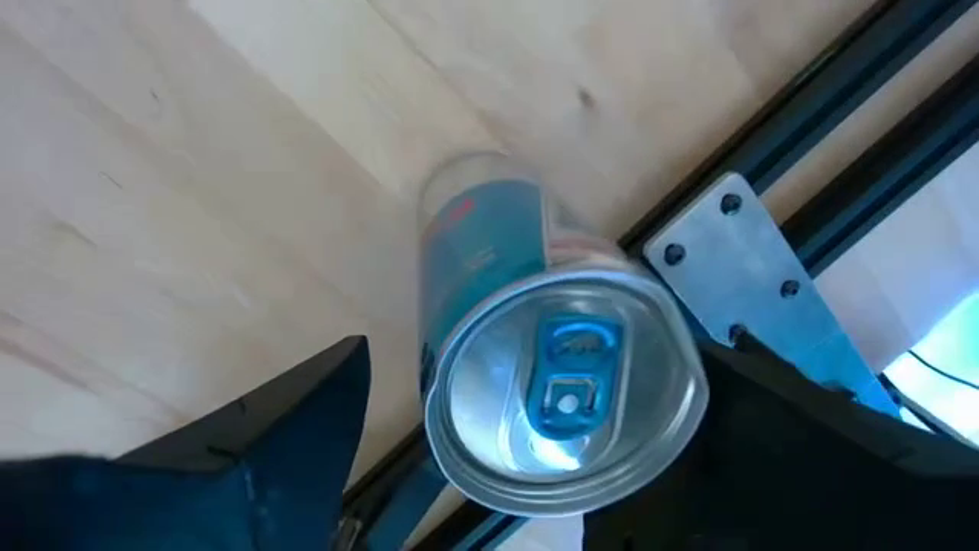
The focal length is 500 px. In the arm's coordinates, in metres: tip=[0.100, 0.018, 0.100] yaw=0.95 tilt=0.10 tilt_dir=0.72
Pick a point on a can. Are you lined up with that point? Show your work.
Can: at (562, 380)
Spot straight below the gripper: (537, 361)
Gap right in the picture ≈ 0.001 m
Gap up in the picture ≈ 0.009 m (as if seen from straight overhead; perspective puts the point's pixel below the landing spot)
Picture right, in the arm's axes = (cos(yaw), sin(yaw)) = (cos(0.95), sin(0.95)) = (0.582, 0.813)
Picture up, in the arm's axes = (-sin(yaw), cos(yaw)) = (-0.813, 0.582)
Move = gap right × picture right + gap up × picture up = 0.001 × (0.582, 0.813) + 0.009 × (-0.813, 0.582) = (-0.007, 0.006) m
Target = tip + move = (0.100, 0.018) + (-0.007, 0.006) = (0.093, 0.024) m
Length of the move = √((-0.007)² + 0.006²) = 0.009 m
Lined up (within 0.02 m)? 0.009 < 0.02, so yes
